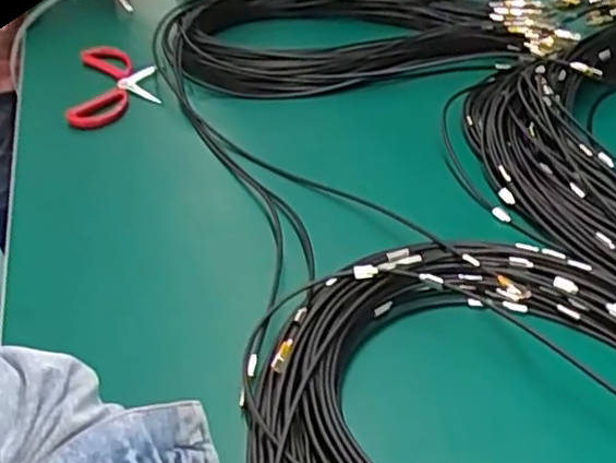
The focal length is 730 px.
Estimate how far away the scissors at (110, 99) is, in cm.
78.7
